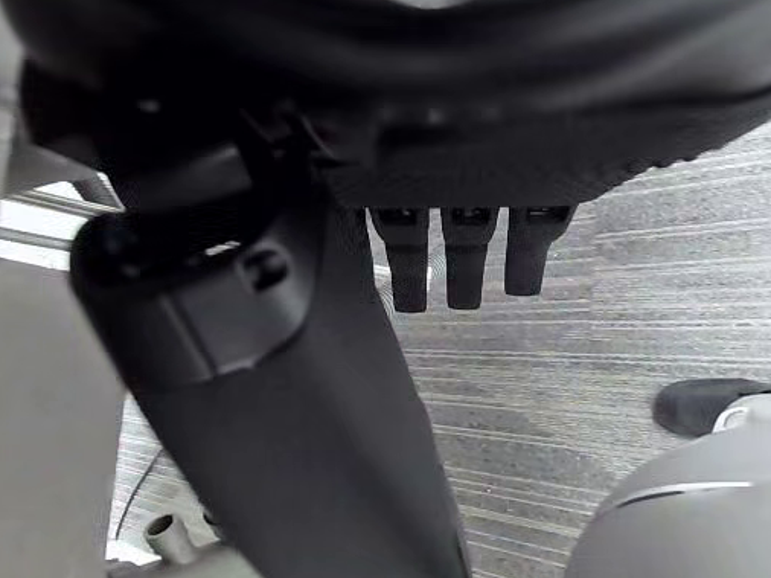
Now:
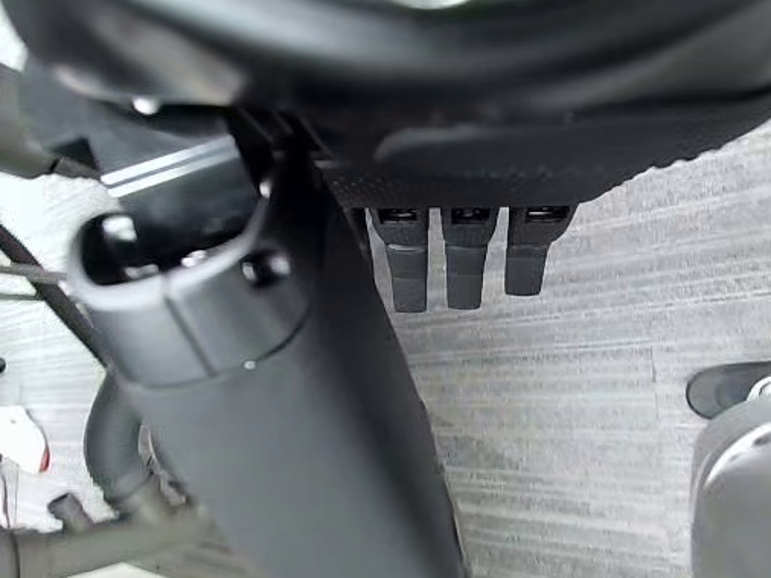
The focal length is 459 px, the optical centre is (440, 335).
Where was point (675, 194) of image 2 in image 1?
out of view
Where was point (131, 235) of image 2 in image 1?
on the gripper
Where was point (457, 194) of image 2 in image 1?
on the gripper
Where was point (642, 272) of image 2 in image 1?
out of view
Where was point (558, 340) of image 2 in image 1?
[694, 351]
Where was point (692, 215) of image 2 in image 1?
out of view
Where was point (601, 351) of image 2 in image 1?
[749, 368]
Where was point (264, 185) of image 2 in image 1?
on the gripper
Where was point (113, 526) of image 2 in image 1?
[214, 549]
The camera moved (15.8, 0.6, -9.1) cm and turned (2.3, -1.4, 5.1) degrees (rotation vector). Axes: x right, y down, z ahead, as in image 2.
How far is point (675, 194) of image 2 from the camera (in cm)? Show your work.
In image 1: out of view, so can't triangulate
Estimated depth ≈ 56.8 cm
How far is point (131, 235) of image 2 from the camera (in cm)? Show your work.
In image 1: it moves with the camera, so can't triangulate
Estimated depth ≈ 5.4 cm
